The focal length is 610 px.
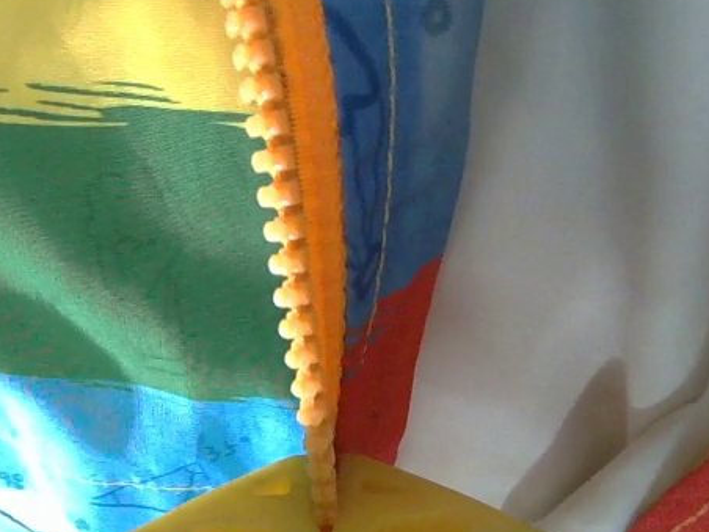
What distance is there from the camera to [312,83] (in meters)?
0.072

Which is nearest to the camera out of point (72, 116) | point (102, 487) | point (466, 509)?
point (466, 509)

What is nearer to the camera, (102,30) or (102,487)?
(102,30)

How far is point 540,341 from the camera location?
3.76 inches

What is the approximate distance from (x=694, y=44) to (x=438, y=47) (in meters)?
0.030

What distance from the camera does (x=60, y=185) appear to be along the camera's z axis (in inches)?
3.88

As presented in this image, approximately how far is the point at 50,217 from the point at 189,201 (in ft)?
0.081

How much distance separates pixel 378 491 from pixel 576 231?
44 mm

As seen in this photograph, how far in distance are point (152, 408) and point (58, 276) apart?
30mm

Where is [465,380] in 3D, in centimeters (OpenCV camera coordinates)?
(1.8, 1.9, 10.1)

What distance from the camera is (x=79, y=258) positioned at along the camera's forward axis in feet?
0.334

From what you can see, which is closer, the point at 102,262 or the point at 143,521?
the point at 102,262

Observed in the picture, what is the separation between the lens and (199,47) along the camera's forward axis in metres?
0.087

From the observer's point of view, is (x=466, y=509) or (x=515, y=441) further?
(x=515, y=441)

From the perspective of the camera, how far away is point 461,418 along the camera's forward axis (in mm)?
104

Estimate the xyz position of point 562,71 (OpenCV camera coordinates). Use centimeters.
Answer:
(2.7, -2.5, 7.9)

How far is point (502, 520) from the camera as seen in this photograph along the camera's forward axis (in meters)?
0.071

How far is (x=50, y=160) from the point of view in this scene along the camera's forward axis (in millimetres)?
98

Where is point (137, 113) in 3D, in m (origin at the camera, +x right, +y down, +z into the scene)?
(-0.034, -0.024, 0.094)

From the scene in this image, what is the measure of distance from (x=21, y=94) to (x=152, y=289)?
3.8 centimetres

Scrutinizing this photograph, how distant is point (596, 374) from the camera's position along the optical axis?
0.312 ft

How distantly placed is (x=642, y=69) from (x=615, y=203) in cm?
1.8

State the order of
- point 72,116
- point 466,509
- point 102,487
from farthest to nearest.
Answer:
point 102,487
point 72,116
point 466,509
